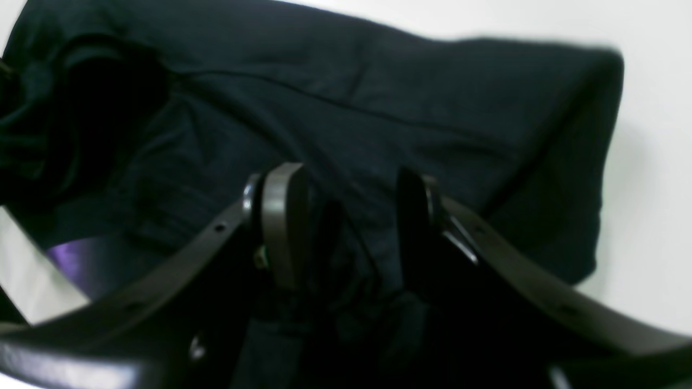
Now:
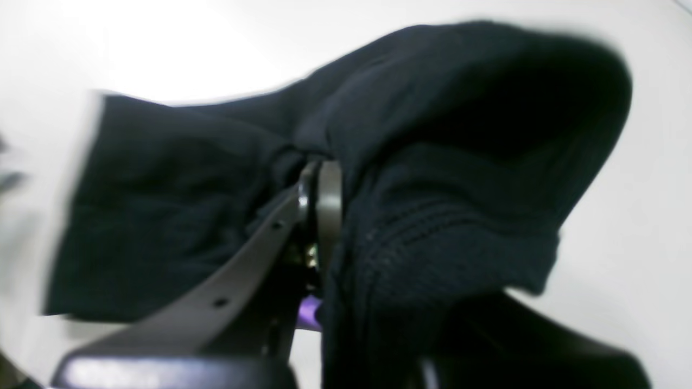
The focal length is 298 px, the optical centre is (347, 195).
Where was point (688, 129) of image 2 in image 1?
out of view
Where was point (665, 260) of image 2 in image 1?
out of view
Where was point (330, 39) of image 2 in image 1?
out of view
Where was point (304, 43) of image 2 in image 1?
out of view
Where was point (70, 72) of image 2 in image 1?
out of view
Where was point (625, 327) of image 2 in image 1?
out of view
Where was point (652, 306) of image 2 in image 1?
out of view
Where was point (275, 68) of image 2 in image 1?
out of view
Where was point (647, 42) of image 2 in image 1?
out of view
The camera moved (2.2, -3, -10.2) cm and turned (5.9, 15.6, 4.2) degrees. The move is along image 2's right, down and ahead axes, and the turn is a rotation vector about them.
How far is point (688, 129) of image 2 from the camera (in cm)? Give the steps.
In image 1: out of view, so can't triangulate
Estimated depth ≈ 31.1 cm
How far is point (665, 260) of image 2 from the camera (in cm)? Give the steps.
In image 1: out of view, so can't triangulate
Estimated depth ≈ 27.2 cm
